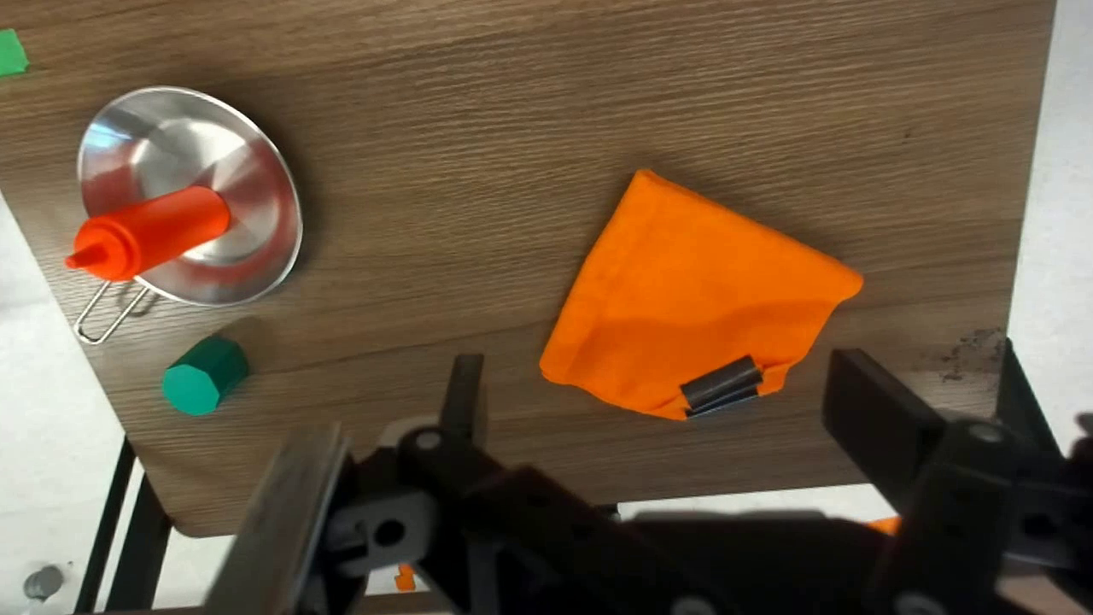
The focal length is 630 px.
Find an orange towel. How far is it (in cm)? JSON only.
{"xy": [700, 293], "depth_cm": 38.5}
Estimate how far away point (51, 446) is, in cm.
149.6
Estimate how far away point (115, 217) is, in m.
0.338
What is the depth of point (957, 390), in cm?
42.2
